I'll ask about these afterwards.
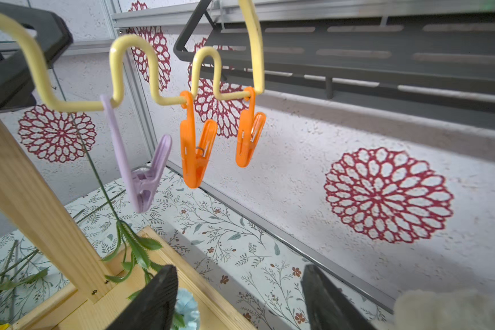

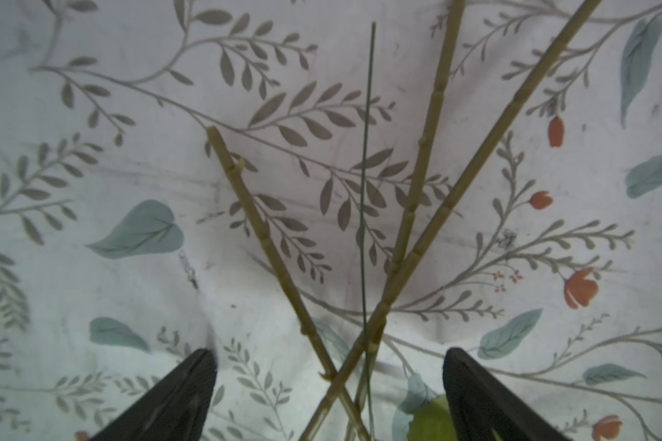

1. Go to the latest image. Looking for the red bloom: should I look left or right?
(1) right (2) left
1
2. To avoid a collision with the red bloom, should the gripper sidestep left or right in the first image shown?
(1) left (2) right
1
